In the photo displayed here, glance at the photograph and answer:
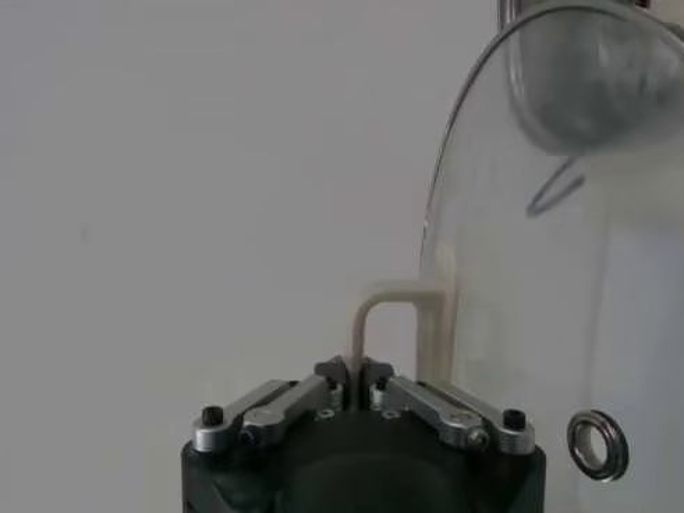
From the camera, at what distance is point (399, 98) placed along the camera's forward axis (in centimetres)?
50.5

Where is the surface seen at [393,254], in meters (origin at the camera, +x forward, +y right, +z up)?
(0.530, 0.059, 0.002)

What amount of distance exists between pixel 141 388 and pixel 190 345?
84mm

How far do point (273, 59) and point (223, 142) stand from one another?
0.107 metres

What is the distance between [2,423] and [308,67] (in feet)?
1.864

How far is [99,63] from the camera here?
0.502m

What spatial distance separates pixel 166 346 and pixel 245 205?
0.197 m

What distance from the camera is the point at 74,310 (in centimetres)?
53.8

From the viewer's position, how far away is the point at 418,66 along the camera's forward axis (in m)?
0.501

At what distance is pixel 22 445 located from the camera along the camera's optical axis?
0.554 metres

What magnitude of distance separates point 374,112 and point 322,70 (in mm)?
72

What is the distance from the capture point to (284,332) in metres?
0.544

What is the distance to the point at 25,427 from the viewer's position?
1.811 feet

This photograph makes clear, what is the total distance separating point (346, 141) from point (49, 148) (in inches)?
13.49

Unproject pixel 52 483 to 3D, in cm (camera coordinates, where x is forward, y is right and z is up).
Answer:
(55.9, -36.7, -28.6)

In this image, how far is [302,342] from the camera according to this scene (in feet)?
1.791

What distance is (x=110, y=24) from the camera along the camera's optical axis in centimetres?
49.5

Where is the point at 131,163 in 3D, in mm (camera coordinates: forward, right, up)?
(517, -242, 107)
